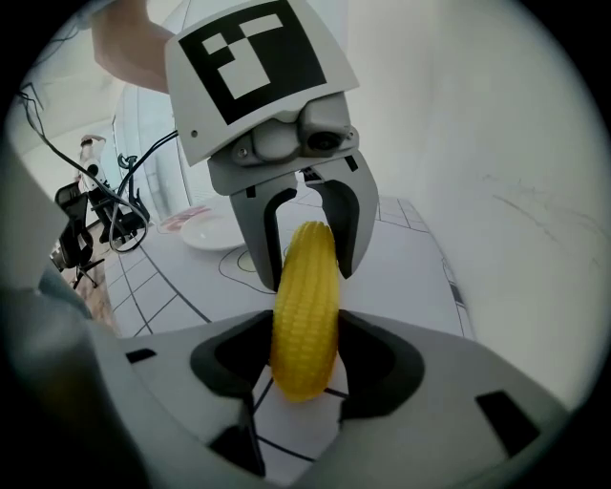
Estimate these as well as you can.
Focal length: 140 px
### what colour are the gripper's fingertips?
black

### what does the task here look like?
passing an ear of corn between two grippers

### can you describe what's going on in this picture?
two grey grippers with black fingertips are holding a yellow ear of corn between them over a white surface with black lines. the far gripper has a black and white square marker on top, and a white plate sits behind it. off to the left there are some cables and a black office chair in the background.

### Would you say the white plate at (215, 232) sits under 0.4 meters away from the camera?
Yes

